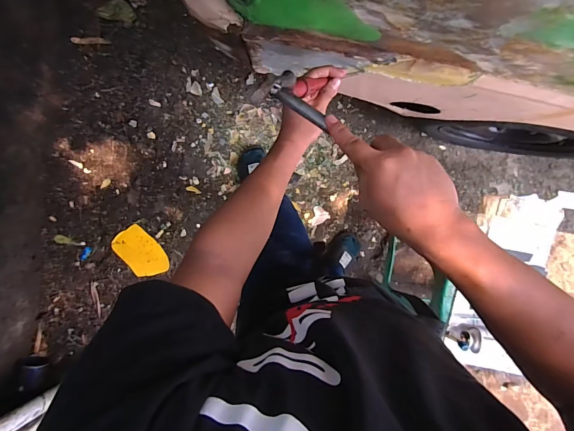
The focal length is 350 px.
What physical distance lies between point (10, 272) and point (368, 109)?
136.4 centimetres

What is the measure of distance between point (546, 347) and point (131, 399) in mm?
340

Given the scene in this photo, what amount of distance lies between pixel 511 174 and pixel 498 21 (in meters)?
1.163

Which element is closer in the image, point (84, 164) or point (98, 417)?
point (98, 417)

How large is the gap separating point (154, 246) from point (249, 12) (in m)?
1.009

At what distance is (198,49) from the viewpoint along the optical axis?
4.021 ft

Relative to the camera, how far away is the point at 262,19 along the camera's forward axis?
0.475 metres

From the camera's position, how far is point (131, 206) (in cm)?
124.4

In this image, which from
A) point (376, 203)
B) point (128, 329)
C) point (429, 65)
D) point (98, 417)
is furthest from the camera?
point (429, 65)

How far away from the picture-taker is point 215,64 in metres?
1.242

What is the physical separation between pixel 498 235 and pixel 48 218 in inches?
56.63

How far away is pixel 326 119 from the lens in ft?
1.231

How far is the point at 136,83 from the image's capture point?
3.980ft

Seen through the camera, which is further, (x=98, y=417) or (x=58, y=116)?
(x=58, y=116)

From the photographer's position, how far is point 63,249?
1.248m

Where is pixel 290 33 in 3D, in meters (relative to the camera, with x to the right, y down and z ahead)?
(0.004, -0.269, 0.515)

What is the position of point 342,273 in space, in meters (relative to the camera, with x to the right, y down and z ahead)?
(0.202, 0.217, 1.313)

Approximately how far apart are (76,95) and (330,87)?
111.7 centimetres

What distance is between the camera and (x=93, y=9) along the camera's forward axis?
1.151 meters

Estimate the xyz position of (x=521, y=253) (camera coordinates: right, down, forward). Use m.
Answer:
(0.586, 0.096, 0.927)

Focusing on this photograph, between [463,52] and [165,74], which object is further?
[165,74]

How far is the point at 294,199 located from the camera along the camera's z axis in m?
1.291

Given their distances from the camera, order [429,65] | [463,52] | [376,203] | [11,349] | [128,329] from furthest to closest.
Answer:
[11,349]
[429,65]
[463,52]
[376,203]
[128,329]
